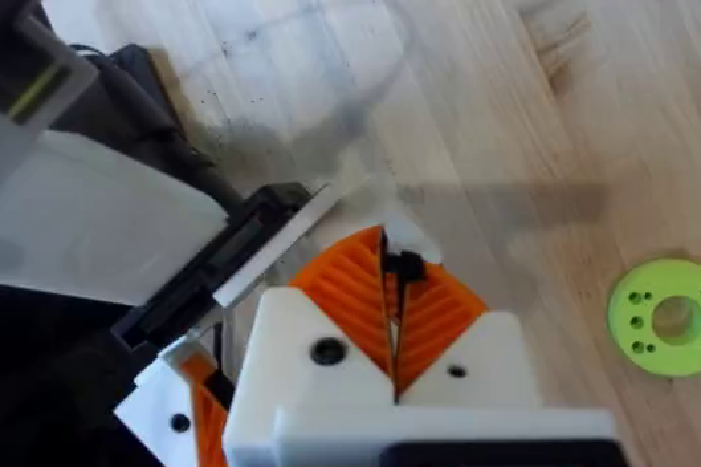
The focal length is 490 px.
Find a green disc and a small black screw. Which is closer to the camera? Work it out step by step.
Green disc: at (681, 353), depth ≈ 36.2 cm
Small black screw: at (182, 422), depth ≈ 23.9 cm
Compare the depths: 23.9 < 36.2
Answer: small black screw
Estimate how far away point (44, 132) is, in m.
0.15
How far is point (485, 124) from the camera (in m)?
0.38
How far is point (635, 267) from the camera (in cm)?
37.9
